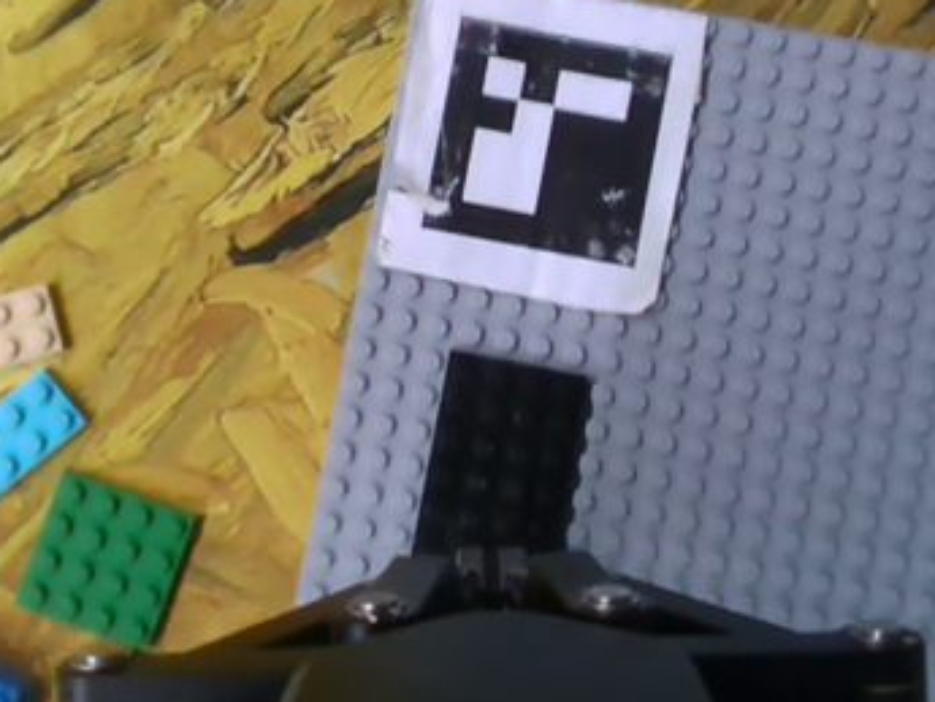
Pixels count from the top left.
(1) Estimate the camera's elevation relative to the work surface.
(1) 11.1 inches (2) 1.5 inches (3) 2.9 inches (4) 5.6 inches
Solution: (1) 11.1 inches
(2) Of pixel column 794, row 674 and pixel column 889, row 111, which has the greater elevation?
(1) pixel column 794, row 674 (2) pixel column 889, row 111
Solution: (1) pixel column 794, row 674
